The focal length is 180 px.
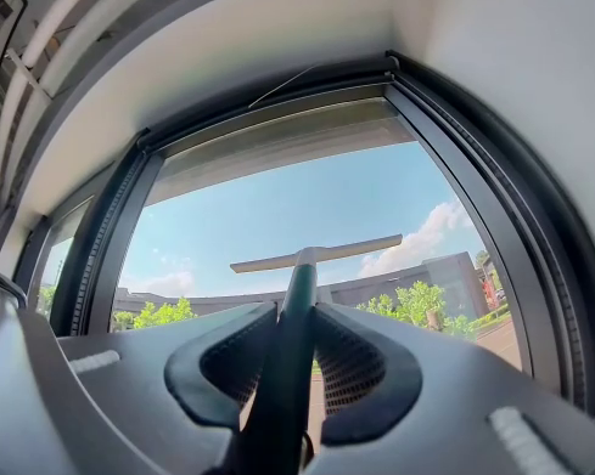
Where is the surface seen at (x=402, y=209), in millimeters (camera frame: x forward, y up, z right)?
(336, 53, 210)

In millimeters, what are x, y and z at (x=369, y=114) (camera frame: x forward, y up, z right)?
(444, 354, 211)

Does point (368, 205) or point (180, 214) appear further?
point (180, 214)

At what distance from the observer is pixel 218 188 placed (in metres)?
0.47

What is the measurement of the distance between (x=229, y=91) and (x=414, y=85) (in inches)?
19.66

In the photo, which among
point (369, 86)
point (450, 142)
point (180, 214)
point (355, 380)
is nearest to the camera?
point (355, 380)

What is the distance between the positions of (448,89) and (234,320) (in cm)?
47.0

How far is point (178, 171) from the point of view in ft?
1.69

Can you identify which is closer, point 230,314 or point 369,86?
point 230,314

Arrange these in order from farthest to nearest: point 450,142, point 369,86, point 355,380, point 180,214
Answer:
point 180,214
point 369,86
point 450,142
point 355,380

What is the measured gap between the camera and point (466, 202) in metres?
0.25

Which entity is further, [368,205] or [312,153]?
[312,153]

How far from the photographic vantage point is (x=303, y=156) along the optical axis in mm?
461

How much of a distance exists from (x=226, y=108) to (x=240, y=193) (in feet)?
0.75

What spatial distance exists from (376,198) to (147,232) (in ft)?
1.96

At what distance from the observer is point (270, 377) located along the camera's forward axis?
0.258 feet

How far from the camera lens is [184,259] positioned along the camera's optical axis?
40.4cm

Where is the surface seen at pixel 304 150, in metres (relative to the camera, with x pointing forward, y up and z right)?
(0.469, 0.240, 0.020)

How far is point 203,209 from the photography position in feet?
1.49

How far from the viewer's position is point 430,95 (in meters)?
0.25

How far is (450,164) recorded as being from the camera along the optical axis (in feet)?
0.84

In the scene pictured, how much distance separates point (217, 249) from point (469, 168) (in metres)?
0.51

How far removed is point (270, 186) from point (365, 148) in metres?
0.26
